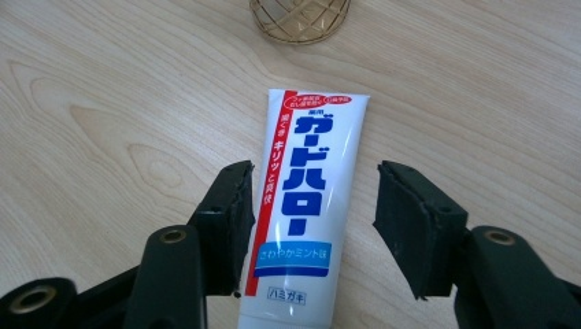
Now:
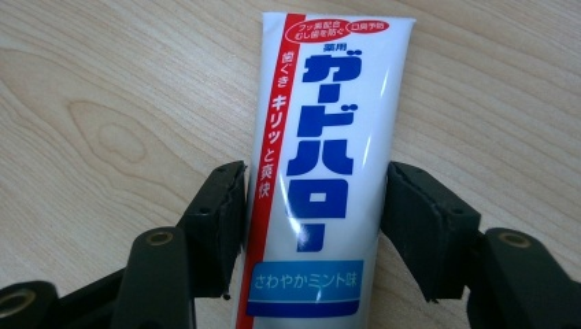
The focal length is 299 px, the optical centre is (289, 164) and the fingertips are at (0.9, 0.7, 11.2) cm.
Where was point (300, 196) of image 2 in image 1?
[291, 202]
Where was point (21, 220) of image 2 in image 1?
[85, 227]
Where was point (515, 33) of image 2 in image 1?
[438, 106]
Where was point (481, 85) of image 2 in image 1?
[417, 139]
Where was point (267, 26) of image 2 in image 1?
[272, 98]
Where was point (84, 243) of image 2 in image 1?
[130, 245]
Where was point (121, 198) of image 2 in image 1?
[161, 212]
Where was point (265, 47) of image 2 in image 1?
[270, 111]
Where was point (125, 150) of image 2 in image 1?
[167, 178]
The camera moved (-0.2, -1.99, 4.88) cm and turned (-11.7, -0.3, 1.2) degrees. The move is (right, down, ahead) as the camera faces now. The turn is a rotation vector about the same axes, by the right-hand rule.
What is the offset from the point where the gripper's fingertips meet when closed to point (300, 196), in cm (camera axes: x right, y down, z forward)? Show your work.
In image 1: (291, 202)
Lens distortion: small
Without the rotation = (291, 202) rotated by (11.7, 0.3, -1.2) degrees = (293, 141)
Disparity in y = 141 - 196 = -55 px
Pixels from centre = 141 - 164 = -23 px
Depth = (focal length * move down - pixels from centre * move ahead) / disparity = (299 * (-1.99) - (-23) * 4.88) / (-55) = (-595.01 - (-112.24)) / (-55) = -482.77 / (-55) = 8.8 cm
Right of the camera = (x - centre x) * depth / focal length = (300 - 289) * 8.8 / 299 = 0.3 cm
Down from the camera = (y - centre y) * depth / focal length = (196 - 164) * 8.8 / 299 = 0.9 cm
Offset = (right, down, depth) - fingertips = (0.3, 0.9, 8.8) - (0.9, 0.7, 11.2) = (-0.6, 0.2, -2.4) cm
If I closed now, would that point be between the fingertips? yes
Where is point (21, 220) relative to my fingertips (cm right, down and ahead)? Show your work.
In image 1: (85, 227)
Lens distortion: small
Without the rotation = (85, 227) rotated by (11.7, 0.3, -1.2) degrees = (93, 169)
Disparity in x = 93 - 21 = 72 px
Pixels from centre = 93 - 289 = -196 px
Depth = (focal length * move right - pixels from centre * move ahead) / disparity = (299 * (-0.2) - (-196) * 4.88) / 72 = (-59.8 - (-956.48)) / 72 = 896.68 / 72 = 12.5 cm
Right of the camera ≈ -11.4 cm
Down from the camera ≈ 2.3 cm
Offset = (right, down, depth) - fingertips = (-11.4, 2.3, 12.5) - (0.9, 0.7, 11.2) = (-12.3, 1.6, 1.3) cm
If I closed now, would that point be between the fingertips? no
